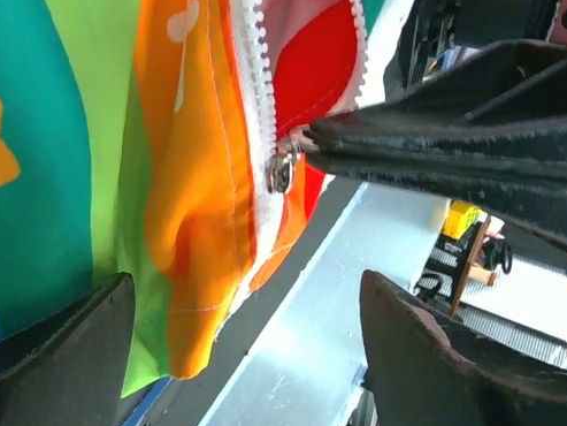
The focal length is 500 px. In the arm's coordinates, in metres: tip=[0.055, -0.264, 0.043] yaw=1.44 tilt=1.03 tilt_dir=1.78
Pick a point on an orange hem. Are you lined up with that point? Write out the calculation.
Orange hem: at (199, 288)
Where the gripper would land, going straight down: (245, 282)
Offset right in the picture ≈ -0.013 m
Offset up in the picture ≈ 0.005 m
Picture right, in the arm's axes = (cos(yaw), sin(yaw)) = (cos(1.44), sin(1.44)) = (0.130, 0.991)
Picture up, in the arm's axes = (-sin(yaw), cos(yaw)) = (-0.991, 0.130)
Move = offset right × picture right + offset up × picture up = -0.013 × (0.130, 0.991) + 0.005 × (-0.991, 0.130) = (-0.007, -0.012) m
New position = tip + move = (0.055, -0.264) + (-0.007, -0.012) = (0.048, -0.276) m
Distance to move = √((-0.007)² + (-0.012)²) = 0.014 m
Lined up (within 0.02 m)? 0.014 < 0.02, so yes
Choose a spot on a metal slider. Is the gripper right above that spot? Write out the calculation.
Metal slider: at (282, 169)
Where the gripper would land, going straight down: (245, 282)
Offset right in the picture ≈ 0.016 m
Offset up in the picture ≈ 0.032 m
Picture right, in the arm's axes = (cos(yaw), sin(yaw)) = (cos(1.44), sin(1.44)) = (0.130, 0.991)
Picture up, in the arm's axes = (-sin(yaw), cos(yaw)) = (-0.991, 0.130)
Move = offset right × picture right + offset up × picture up = 0.016 × (0.130, 0.991) + 0.032 × (-0.991, 0.130) = (-0.030, 0.020) m
New position = tip + move = (0.055, -0.264) + (-0.030, 0.020) = (0.025, -0.244) m
Distance to move = √((-0.030)² + 0.020²) = 0.036 m
Lined up (within 0.02 m)? 0.036 ≥ 0.02, so no
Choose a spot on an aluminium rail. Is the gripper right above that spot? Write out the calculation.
Aluminium rail: at (297, 345)
Where the gripper would land, going straight down: (245, 282)
Offset right in the picture ≈ 0.125 m
Offset up in the picture ≈ -0.167 m
Picture right, in the arm's axes = (cos(yaw), sin(yaw)) = (cos(1.44), sin(1.44)) = (0.130, 0.991)
Picture up, in the arm's axes = (-sin(yaw), cos(yaw)) = (-0.991, 0.130)
Move = offset right × picture right + offset up × picture up = 0.125 × (0.130, 0.991) + (-0.167) × (-0.991, 0.130) = (0.182, 0.102) m
New position = tip + move = (0.055, -0.264) + (0.182, 0.102) = (0.237, -0.162) m
Distance to move = √(0.182² + 0.102²) = 0.209 m
Lined up (within 0.02 m)? 0.209 ≥ 0.02, so no
